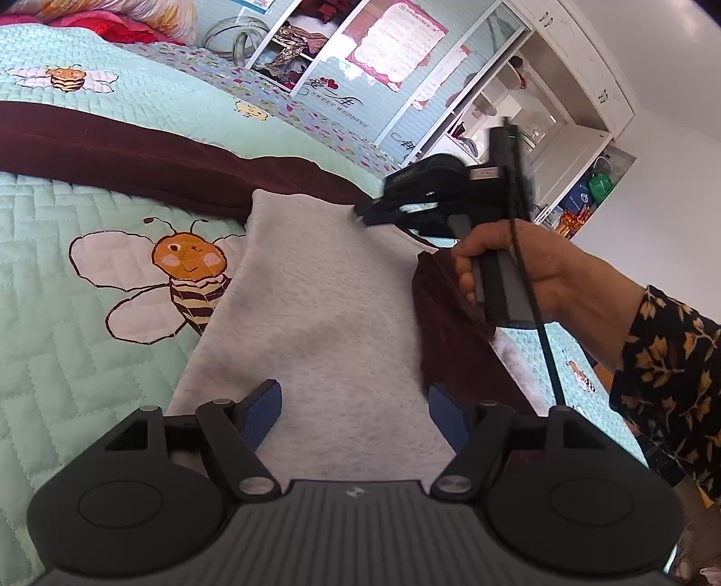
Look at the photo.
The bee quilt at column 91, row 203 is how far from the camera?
159 millimeters
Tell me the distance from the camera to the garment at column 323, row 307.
221 millimeters
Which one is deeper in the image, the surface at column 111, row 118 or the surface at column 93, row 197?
The surface at column 111, row 118
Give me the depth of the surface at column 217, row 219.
241 millimeters
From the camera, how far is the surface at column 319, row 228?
299 millimeters
